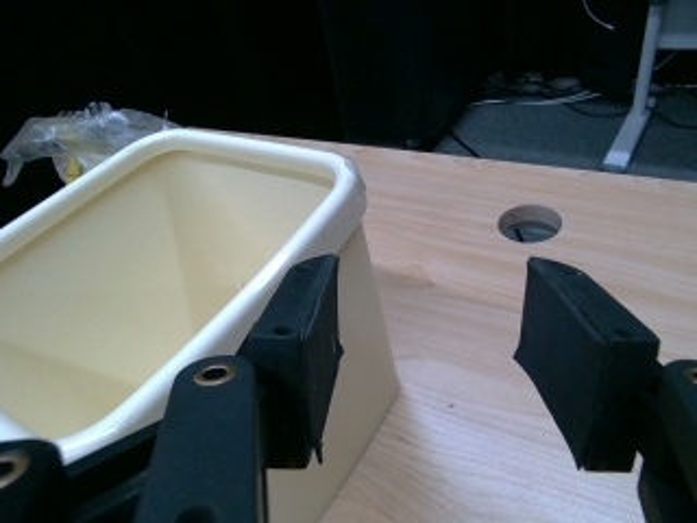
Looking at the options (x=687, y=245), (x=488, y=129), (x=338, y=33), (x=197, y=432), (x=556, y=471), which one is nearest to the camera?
(x=197, y=432)

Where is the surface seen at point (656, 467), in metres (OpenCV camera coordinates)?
(0.044, 0.029, 0.063)

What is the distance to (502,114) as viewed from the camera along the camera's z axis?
183.0 centimetres

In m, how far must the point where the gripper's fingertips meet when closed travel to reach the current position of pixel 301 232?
0.08

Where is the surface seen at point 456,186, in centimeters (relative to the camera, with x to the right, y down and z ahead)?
(10.1, -7.0, 43.6)

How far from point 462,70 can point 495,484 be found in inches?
71.14

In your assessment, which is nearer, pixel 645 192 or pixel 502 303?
pixel 502 303

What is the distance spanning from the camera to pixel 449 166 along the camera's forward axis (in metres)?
0.46

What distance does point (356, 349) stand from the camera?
0.23 metres

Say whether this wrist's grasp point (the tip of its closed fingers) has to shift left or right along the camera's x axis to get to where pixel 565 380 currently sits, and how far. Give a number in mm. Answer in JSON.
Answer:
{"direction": "right", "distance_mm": 18}

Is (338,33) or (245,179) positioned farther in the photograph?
(338,33)

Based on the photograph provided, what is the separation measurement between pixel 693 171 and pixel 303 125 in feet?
4.12

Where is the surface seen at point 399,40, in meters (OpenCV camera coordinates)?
(0.160, -0.681, 1.445)

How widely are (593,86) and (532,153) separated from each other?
48.5 cm

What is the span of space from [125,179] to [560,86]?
2.01 metres

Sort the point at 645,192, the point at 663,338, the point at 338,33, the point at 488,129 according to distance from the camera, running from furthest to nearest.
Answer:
the point at 488,129 > the point at 338,33 > the point at 645,192 > the point at 663,338

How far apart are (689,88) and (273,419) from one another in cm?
211.0

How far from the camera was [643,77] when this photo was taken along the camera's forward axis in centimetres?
146.2

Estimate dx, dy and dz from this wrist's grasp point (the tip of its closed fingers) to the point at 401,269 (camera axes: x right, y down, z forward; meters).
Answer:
(0.023, 0.000, 0.259)

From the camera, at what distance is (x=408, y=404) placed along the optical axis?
0.28m

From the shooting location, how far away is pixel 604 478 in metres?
0.22

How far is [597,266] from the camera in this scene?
32.0 cm

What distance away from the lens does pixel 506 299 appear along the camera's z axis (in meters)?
0.32

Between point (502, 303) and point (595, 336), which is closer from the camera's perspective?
point (595, 336)

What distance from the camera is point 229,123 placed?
1.52 meters

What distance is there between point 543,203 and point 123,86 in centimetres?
117.7

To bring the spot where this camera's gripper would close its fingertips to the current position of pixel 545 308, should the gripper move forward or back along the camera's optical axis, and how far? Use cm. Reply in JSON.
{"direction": "back", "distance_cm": 2.6}
